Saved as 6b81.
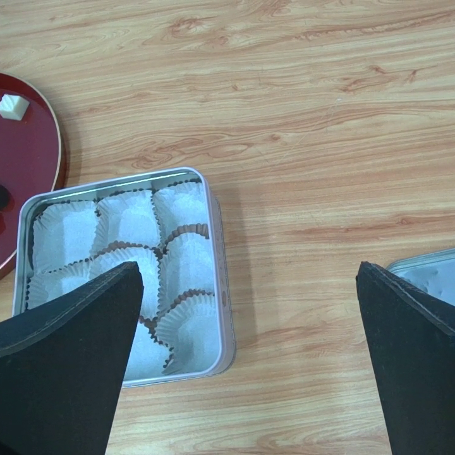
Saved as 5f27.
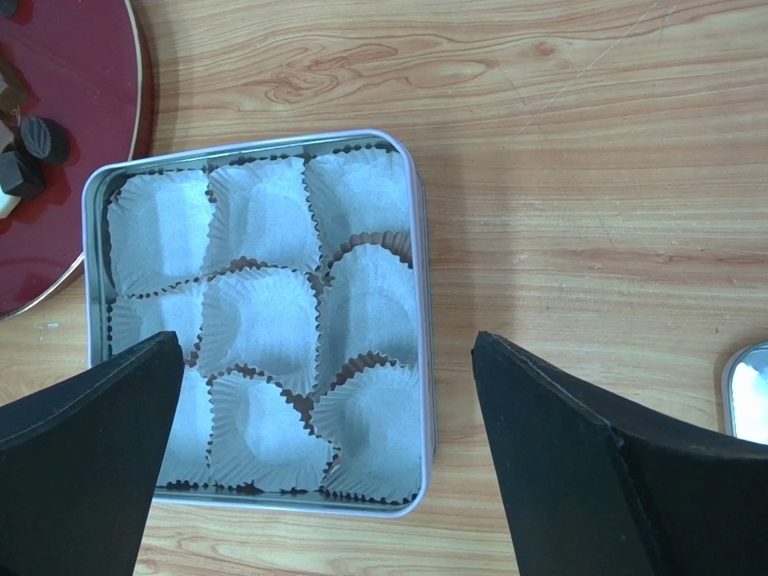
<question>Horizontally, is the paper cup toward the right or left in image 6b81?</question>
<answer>left</answer>
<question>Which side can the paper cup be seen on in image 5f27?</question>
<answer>left</answer>
